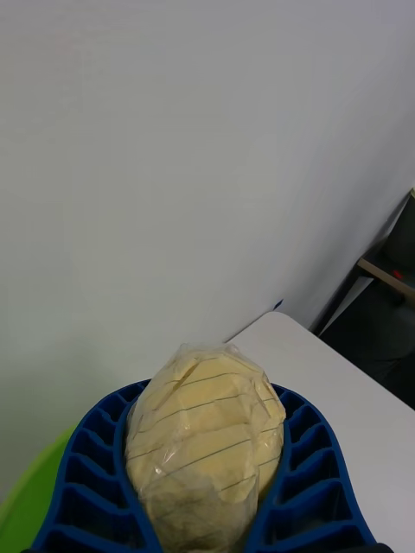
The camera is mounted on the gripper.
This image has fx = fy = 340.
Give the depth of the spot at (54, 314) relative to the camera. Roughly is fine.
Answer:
about 0.24 meters
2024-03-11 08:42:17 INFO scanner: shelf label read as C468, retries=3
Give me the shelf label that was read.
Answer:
C468
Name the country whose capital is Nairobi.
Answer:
Nairobi is the capital of Kenya.
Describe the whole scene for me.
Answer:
Two blue ribbed gripper fingers hold a crumpled cream-coloured item with thin dark lines across it. Behind it are a plain pale wall and a white tabletop, with part of a bright green object at the lower left. Some dark furniture is partly visible on the right.
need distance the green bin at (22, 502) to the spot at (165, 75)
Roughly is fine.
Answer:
about 0.24 meters
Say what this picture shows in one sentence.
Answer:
A blue gripper is holding a crumpled, pale item with dark lines near a white table and a plain wall.
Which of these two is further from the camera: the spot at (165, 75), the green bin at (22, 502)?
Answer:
the spot at (165, 75)
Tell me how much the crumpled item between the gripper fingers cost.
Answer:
I can't tell what it cost from a photo.
